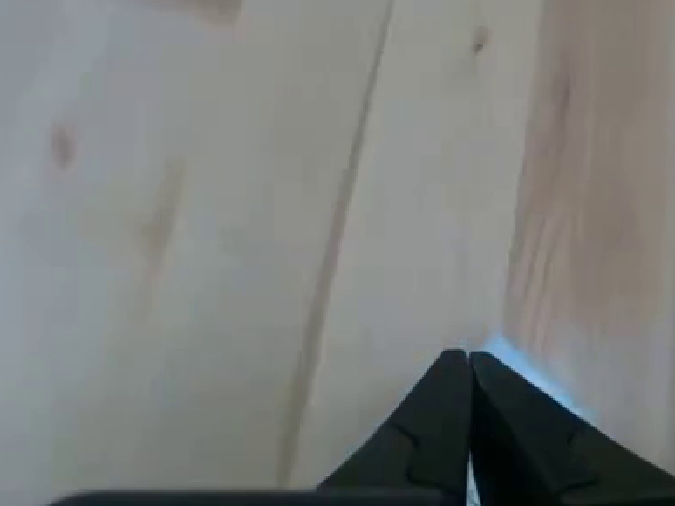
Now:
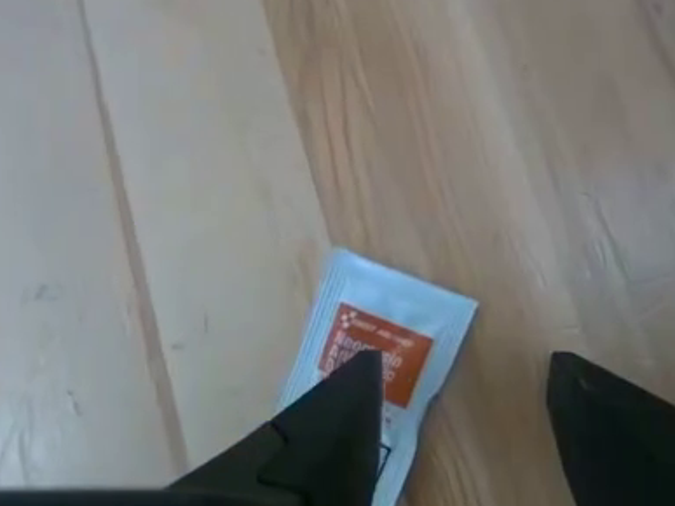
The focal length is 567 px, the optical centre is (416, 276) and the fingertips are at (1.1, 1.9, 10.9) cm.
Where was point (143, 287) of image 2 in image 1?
[325, 290]
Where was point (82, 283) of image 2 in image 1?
[275, 257]
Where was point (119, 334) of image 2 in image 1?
[288, 319]
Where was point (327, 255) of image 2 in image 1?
[493, 341]
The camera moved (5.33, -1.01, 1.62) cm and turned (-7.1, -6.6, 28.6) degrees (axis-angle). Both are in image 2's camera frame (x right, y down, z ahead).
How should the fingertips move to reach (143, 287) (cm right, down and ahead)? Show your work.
Match in image 1: (325, 290)
Lens distortion: small
Without the rotation = (325, 290) rotated by (7.1, 6.6, -28.6) degrees = (389, 248)
Disparity in x = 389 − 143 = 246 px
Pixels from centre = 389 − 416 = -27 px
Depth = (focal length × move right − pixels from centre × move ahead) / disparity = (567 × 5.33 − (-27) × 1.62) / 246 = (3022.11 − (-43.74)) / 246 = 3065.85 / 246 = 12.5 cm
Right of the camera = (x − centre x) × depth / focal length = (143 − 416) × 12.5 / 567 = -6.0 cm
Down from the camera = (y − centre y) × depth / focal length = (287 − 276) × 12.5 / 567 = 0.2 cm
Offset = (right, down, depth) − fingertips = (-6.0, 0.2, 12.5) − (1.1, 1.9, 10.9) = (-7.1, -1.7, 1.6) cm
Between the fingers? no
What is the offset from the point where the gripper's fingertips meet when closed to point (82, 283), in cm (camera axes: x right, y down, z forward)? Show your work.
Match in image 1: (275, 257)
Lens distortion: small
Without the rotation = (275, 257) rotated by (7.1, 6.6, -28.6) degrees = (331, 243)
Disparity in x = 331 − 82 = 249 px
Pixels from centre = 331 − 416 = -85 px
Depth = (focal length × move right − pixels from centre × move ahead) / disparity = (567 × 5.33 − (-85) × 1.62) / 249 = (3022.11 − (-137.7)) / 249 = 3159.81 / 249 = 12.7 cm
Right of the camera = (x − centre x) × depth / focal length = (82 − 416) × 12.7 / 567 = -7.5 cm
Down from the camera = (y − centre y) × depth / focal length = (283 − 276) × 12.7 / 567 = 0.2 cm
Offset = (right, down, depth) − fingertips = (-7.5, 0.2, 12.7) − (1.1, 1.9, 10.9) = (-8.6, -1.7, 1.8) cm
Between the fingers? no
